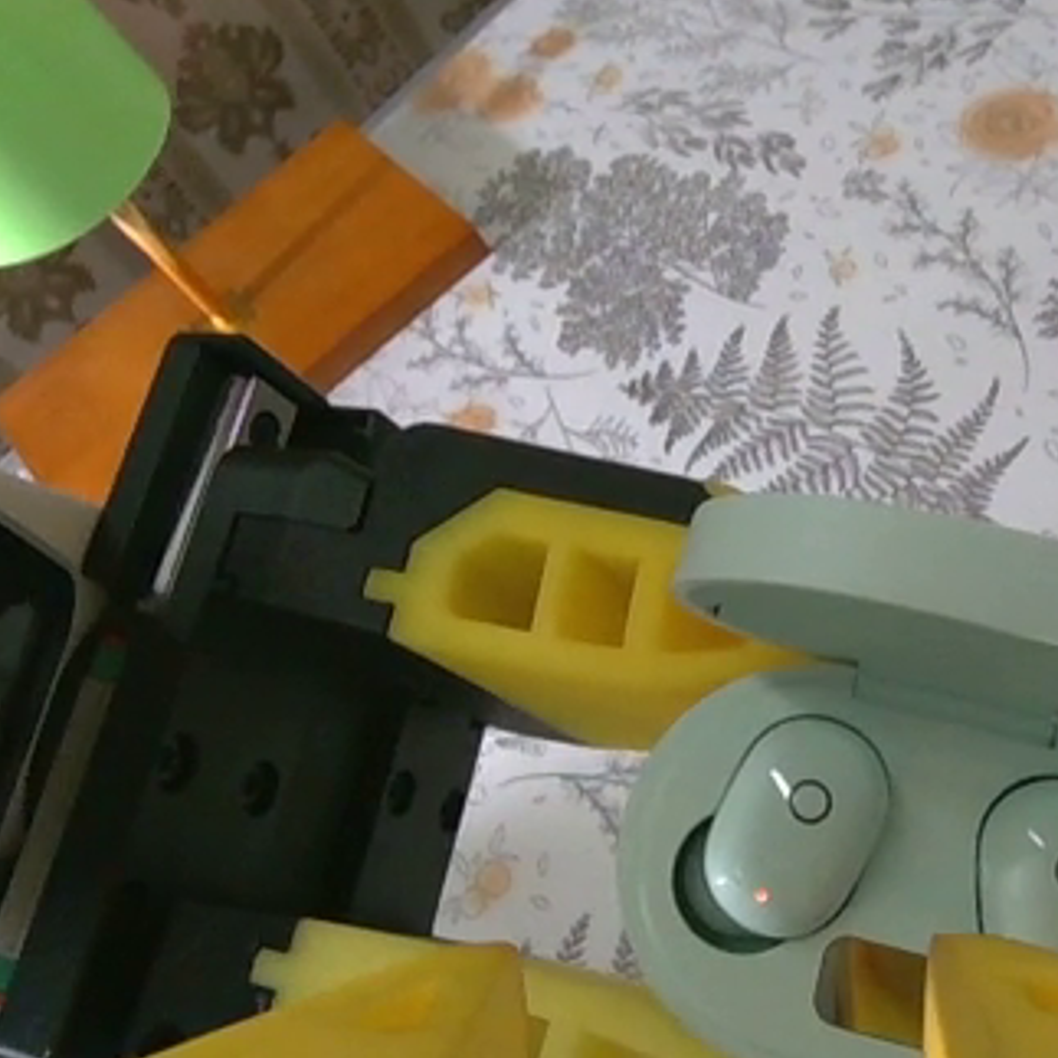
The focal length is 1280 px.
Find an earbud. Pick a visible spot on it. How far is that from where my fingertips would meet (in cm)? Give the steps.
Where the fingertips would meet: pixel (726, 1000), depth ≈ 9.3 cm
Earbud: pixel (807, 807), depth ≈ 12.2 cm
Ahead = object depth - fingertip depth = 12.2 - 9.3 = 2.9 cm
Right of the fingertips ≈ 0.8 cm
Down from the fingertips ≈ -0.8 cm
Total distance = sqrt(ahead^2 + right^2 + down^2) = sqrt(2.9^2 + 0.8^2 + (-0.8)^2) = 3.1 cm
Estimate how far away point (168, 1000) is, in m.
0.130
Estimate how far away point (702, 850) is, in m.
0.126
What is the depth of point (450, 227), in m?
0.556
